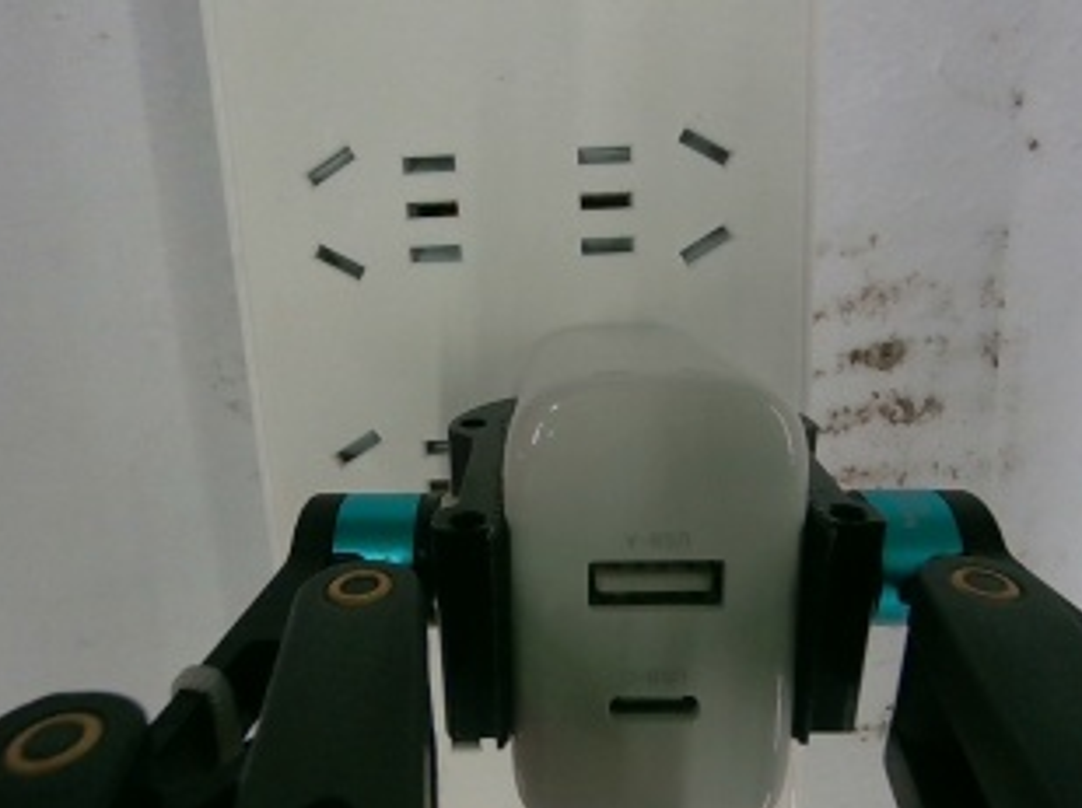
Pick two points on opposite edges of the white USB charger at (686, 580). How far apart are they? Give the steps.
Physical span ≈ 3.0 cm
Edge pixels: (512, 580), (796, 580)
Span in the image = 796 − 512 = 284 px
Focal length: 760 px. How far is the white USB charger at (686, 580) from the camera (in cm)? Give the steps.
Distance from the camera = focal length × physical span ÷ span in the image = 760 × 3.0 ÷ 284 = 8.0 cm
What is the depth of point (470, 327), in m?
0.114
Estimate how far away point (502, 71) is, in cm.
10.7
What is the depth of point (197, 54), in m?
0.134
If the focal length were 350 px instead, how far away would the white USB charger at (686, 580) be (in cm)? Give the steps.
Distance from the camera = focal length × physical span ÷ span in the image = 350 × 3.0 ÷ 284 = 3.7 cm
